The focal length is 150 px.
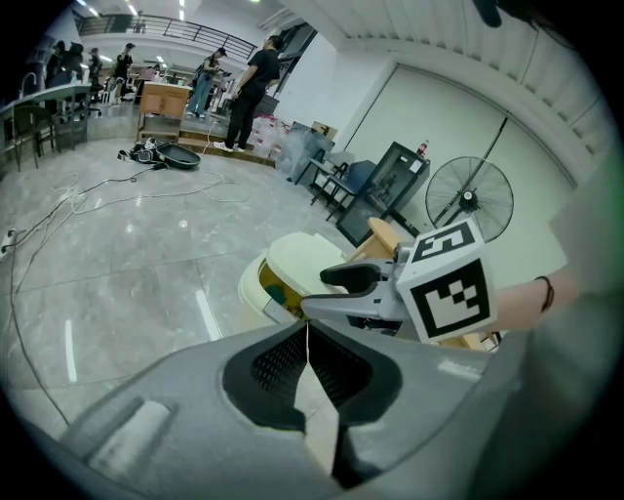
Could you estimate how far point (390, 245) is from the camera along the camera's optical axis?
0.618 m

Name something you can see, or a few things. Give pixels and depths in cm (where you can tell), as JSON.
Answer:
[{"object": "lid", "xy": [302, 255]}, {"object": "trash bin", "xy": [255, 294], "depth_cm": 22.5}]

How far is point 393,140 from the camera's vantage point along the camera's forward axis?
1624 millimetres

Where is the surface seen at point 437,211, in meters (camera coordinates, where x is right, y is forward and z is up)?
(1.160, 1.045, 0.323)

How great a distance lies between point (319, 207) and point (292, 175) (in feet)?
2.220

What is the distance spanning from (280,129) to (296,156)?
0.730 meters

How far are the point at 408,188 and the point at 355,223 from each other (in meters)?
0.600

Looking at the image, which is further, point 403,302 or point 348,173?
point 348,173

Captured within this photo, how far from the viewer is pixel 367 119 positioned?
178.0 centimetres

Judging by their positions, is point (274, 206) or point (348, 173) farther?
point (348, 173)

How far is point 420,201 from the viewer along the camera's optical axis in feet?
5.100

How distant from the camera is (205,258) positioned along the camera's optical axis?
628 mm

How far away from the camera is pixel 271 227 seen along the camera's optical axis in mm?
1065

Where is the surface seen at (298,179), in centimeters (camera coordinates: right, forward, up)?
(-12.4, 205.9, 101.1)

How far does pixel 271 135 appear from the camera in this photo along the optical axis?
75.57 inches

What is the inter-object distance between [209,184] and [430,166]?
2443mm

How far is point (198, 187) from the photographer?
95.9cm
